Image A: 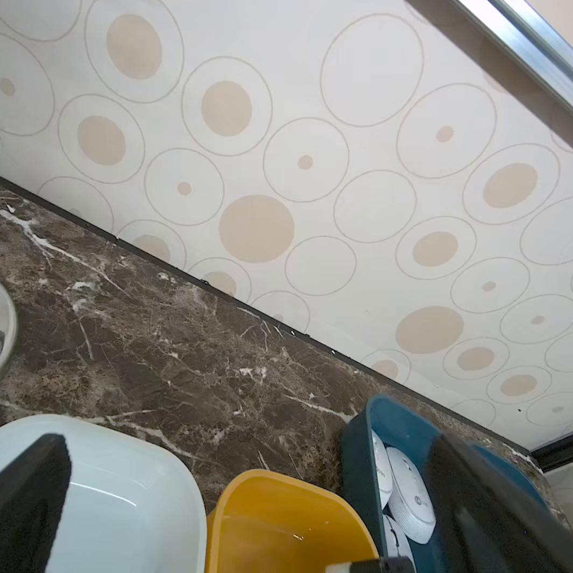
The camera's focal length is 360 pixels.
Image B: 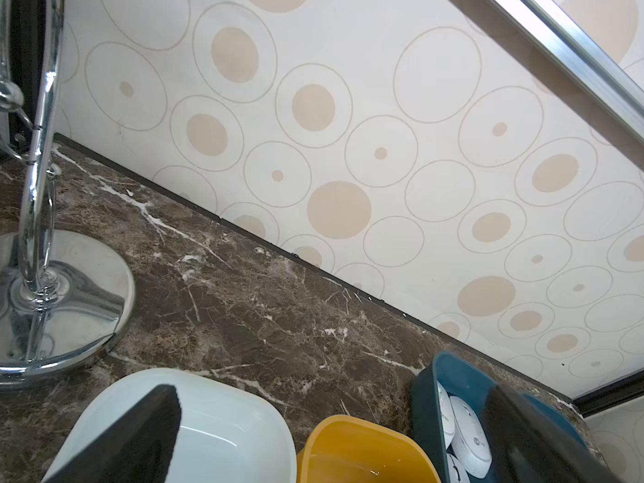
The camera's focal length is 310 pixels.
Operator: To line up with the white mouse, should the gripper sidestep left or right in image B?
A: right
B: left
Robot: A: right
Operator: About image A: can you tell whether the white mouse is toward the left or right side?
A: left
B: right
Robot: B: right
